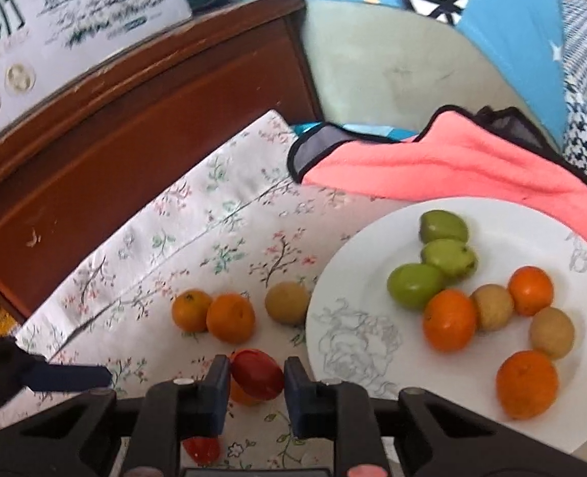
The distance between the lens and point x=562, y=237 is 0.22 metres.
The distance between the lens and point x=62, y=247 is 0.32 metres.
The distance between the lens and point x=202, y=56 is 0.36 metres.
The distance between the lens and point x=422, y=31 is 0.33 metres.
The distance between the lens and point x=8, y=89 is 0.25 metres.
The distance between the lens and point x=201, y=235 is 0.36 metres.
